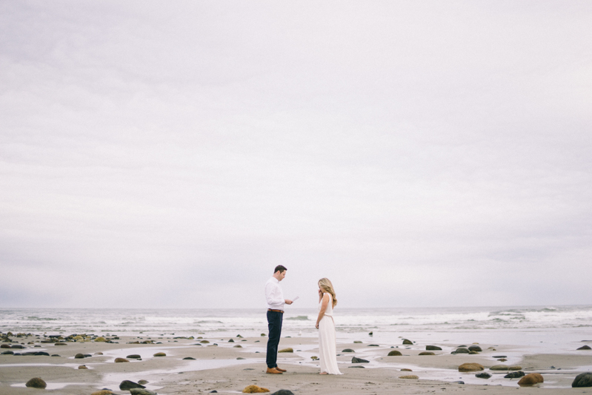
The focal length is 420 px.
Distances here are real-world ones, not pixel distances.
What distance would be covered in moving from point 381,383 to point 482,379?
2.27 m

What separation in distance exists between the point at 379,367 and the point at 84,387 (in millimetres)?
6863

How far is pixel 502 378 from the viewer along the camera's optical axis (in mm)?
8461

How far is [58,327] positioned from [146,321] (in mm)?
10407

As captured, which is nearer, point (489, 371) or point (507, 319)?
point (489, 371)

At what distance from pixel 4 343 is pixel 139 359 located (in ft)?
30.0

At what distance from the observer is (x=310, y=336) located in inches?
938

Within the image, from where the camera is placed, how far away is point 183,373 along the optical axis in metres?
9.43

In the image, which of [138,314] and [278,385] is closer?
[278,385]

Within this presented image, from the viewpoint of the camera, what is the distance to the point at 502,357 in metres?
12.6

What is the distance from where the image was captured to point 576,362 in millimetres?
11102

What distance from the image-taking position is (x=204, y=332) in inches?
1166

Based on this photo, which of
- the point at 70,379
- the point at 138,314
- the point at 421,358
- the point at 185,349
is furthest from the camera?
the point at 138,314

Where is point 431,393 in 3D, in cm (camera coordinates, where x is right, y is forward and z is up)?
(208, 649, -301)

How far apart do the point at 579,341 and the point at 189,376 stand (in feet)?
57.1

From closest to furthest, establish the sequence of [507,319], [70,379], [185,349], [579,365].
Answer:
[70,379], [579,365], [185,349], [507,319]

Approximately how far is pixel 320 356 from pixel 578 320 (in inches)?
1561

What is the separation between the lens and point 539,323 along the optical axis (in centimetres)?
3544

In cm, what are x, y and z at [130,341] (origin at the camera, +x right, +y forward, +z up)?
(-777, 1988, -676)

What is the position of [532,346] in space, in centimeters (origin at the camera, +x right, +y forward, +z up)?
(910, 1628, -573)

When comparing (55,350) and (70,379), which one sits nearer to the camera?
(70,379)

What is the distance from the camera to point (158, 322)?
4094 centimetres

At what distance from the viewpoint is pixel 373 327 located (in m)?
34.0
